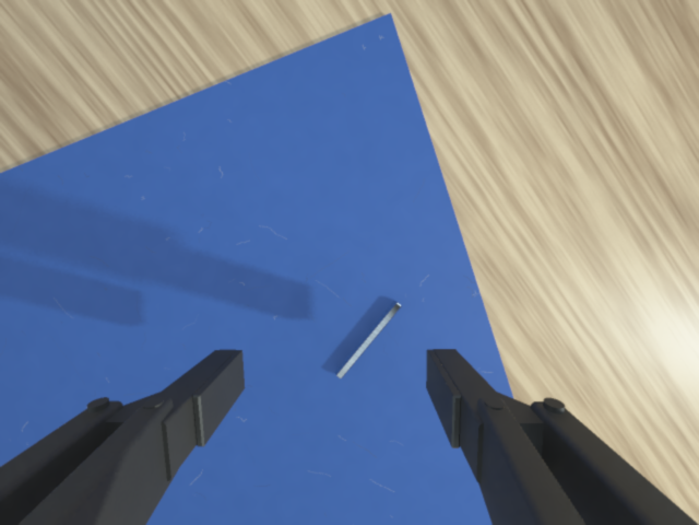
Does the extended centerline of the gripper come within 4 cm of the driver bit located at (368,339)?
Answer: yep
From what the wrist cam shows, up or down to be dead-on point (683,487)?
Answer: down
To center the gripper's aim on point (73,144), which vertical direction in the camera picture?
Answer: up
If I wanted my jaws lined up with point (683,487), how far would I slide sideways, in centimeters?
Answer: right by 19.6 cm
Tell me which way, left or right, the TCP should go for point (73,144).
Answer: left
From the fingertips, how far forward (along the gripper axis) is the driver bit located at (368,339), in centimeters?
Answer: 2.8 cm
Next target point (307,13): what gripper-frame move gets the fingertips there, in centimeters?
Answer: left by 1.4 cm, up by 15.3 cm, forward by 3.1 cm
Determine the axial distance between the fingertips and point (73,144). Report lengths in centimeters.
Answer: 2.6 cm
